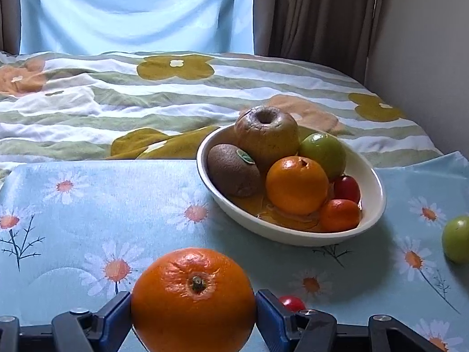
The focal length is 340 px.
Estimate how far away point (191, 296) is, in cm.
12.3
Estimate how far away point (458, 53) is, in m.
0.749
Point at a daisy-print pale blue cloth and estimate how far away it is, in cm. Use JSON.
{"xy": [70, 235], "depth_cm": 29.1}
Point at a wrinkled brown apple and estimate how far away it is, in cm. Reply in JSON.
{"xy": [266, 131], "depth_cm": 32.0}
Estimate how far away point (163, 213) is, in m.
0.317
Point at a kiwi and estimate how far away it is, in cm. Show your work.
Position in the image: (234, 172)
Opposite edges: (207, 170), (258, 170)
Size in the image = 258 - 207 = 51 px
True size ~ 4.8 cm
Distance from the camera = focal length * true size / size in the image = 340 * 4.8 / 51 = 32.0 cm
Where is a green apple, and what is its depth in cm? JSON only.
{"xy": [464, 237], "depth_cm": 26.0}
